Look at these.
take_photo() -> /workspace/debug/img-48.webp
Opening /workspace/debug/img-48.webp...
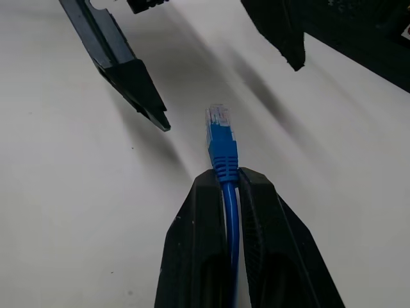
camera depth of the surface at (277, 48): 5.1 inches
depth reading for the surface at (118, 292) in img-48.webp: 4.1 inches
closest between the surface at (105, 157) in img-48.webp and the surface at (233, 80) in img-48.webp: the surface at (105, 157) in img-48.webp
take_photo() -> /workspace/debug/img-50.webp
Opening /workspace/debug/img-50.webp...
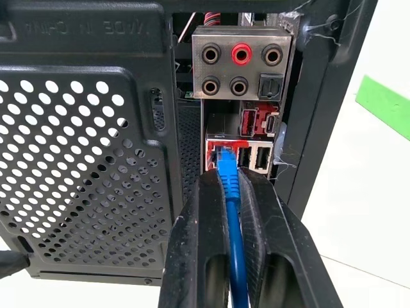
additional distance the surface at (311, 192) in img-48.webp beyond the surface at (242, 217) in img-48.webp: 2.4 inches
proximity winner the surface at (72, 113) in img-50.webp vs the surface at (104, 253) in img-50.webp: the surface at (72, 113) in img-50.webp
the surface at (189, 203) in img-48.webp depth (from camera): 2.9 inches
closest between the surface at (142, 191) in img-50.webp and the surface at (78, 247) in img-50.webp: the surface at (142, 191) in img-50.webp
